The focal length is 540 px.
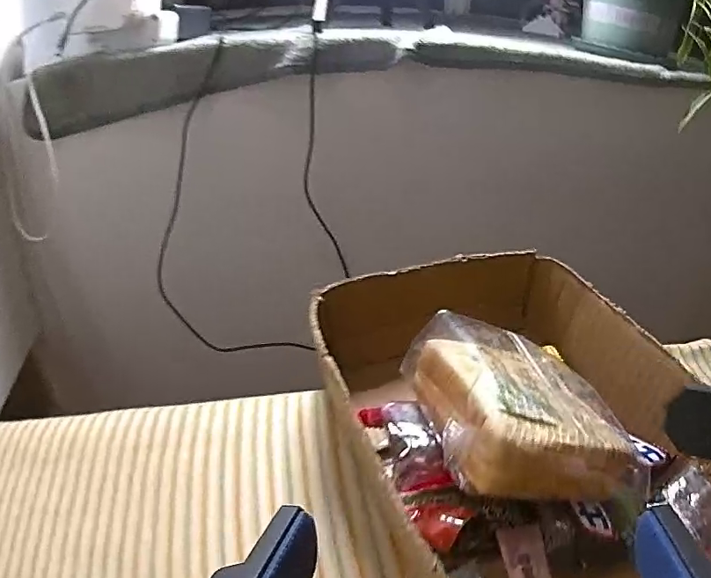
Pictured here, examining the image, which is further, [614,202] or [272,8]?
[272,8]

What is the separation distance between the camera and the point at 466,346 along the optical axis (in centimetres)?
25.4

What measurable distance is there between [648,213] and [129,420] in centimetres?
65.1

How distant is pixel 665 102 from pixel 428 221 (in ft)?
1.100

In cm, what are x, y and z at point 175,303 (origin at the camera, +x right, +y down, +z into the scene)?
(-21.5, 1.1, 62.0)

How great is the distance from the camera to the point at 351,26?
0.614 meters

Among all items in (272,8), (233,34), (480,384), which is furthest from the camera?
(272,8)

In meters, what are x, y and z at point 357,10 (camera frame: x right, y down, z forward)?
(-0.014, -0.344, 0.608)

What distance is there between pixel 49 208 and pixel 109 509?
1.374 ft

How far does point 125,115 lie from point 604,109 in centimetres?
53.4

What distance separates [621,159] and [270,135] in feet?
1.366

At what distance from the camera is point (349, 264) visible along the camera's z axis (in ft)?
2.110

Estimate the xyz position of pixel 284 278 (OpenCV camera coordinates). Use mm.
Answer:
(-83, -13, 632)

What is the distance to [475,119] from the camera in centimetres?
56.7

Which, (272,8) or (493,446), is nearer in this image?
(493,446)

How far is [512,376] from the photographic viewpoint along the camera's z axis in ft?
0.771

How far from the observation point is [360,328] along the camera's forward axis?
344 millimetres

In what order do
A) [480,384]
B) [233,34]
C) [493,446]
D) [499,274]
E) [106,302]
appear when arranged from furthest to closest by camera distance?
[106,302]
[233,34]
[499,274]
[480,384]
[493,446]

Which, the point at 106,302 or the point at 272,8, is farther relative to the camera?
the point at 272,8

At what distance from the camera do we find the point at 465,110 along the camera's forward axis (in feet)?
1.841

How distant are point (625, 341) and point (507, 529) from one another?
143 mm

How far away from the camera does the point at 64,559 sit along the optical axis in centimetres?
23.2

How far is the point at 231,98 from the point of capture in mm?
527
